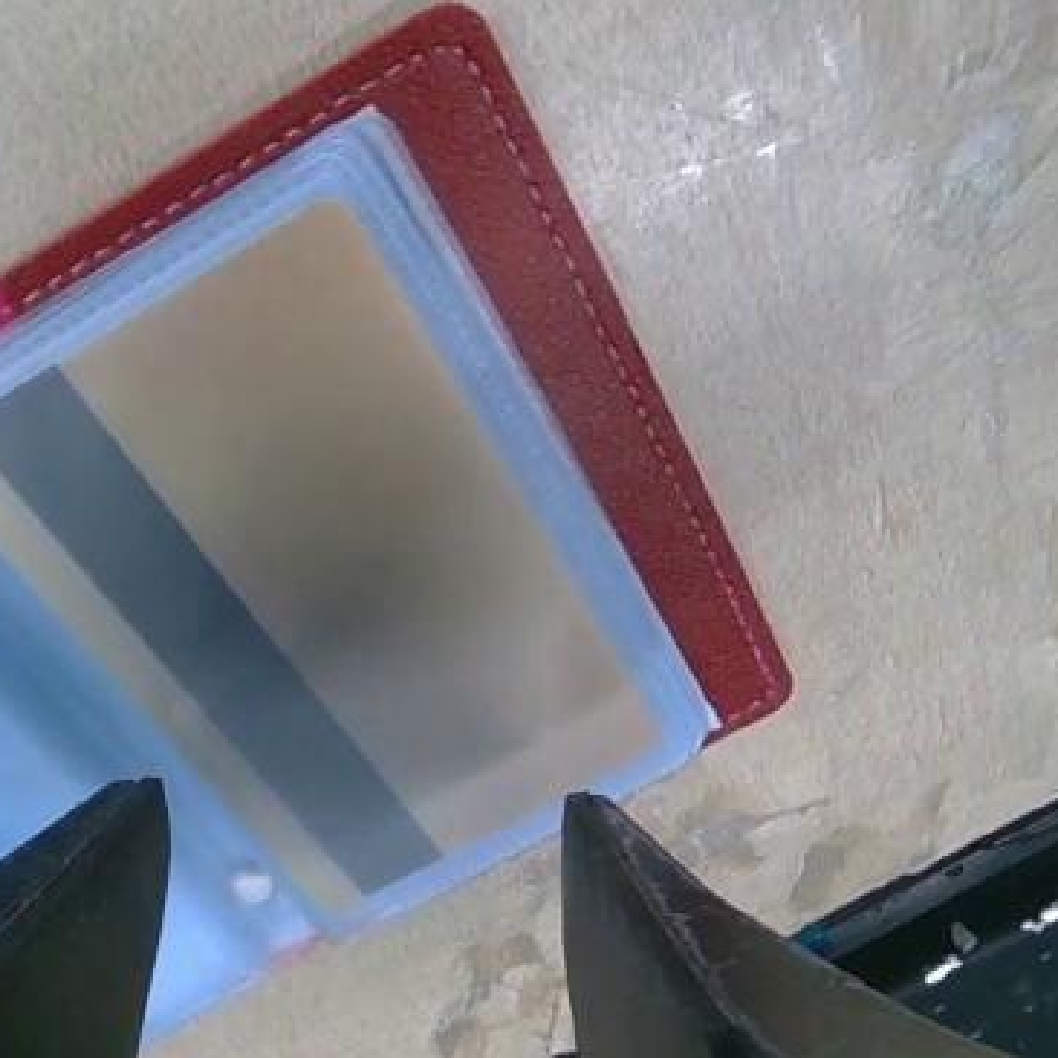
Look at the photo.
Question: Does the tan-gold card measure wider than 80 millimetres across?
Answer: Nope

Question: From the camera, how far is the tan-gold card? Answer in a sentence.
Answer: It's roughly 159 millimetres from the lens.

